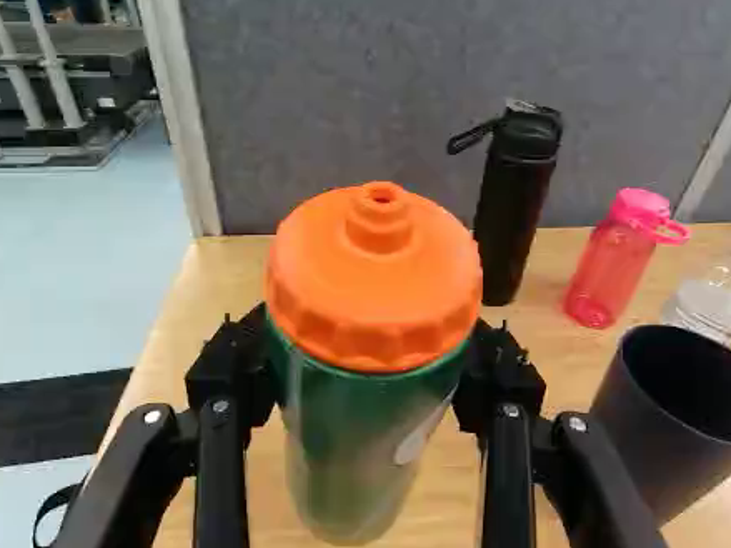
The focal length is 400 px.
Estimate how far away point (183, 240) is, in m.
1.812
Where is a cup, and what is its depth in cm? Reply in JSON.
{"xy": [685, 407], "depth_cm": 29.0}
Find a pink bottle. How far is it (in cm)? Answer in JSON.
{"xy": [640, 220], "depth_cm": 42.0}
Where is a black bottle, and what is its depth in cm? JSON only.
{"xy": [522, 157], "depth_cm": 41.3}
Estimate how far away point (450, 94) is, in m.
0.577
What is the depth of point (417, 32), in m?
0.526
